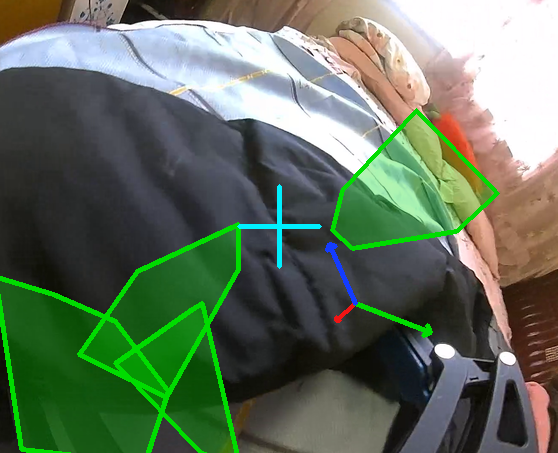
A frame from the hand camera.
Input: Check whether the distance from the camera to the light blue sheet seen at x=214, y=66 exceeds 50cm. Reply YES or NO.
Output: NO
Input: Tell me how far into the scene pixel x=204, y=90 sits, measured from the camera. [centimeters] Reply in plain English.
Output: Pixel x=204, y=90 sits about 18.5cm away.
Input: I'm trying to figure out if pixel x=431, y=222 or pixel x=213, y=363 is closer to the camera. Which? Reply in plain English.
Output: That's pixel x=213, y=363.
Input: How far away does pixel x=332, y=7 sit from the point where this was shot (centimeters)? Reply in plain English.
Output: Roughly 93.0cm.
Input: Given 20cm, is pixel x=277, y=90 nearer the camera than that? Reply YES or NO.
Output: NO
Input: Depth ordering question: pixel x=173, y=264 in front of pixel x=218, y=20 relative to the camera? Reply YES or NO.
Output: YES
